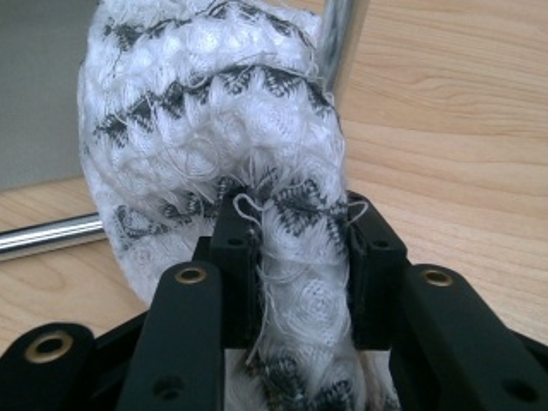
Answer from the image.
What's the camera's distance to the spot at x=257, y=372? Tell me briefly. The depth is 78 millimetres.
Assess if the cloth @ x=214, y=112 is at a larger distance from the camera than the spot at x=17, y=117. No.
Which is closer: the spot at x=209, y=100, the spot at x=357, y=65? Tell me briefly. The spot at x=209, y=100 is nearer.
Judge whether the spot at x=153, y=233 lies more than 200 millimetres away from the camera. No.
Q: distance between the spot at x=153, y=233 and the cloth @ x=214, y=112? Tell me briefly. Best guess: 34 millimetres.
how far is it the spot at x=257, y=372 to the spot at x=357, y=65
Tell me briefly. About 163 millimetres, straight-line.
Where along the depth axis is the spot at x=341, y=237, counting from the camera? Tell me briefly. Depth: 83 millimetres.
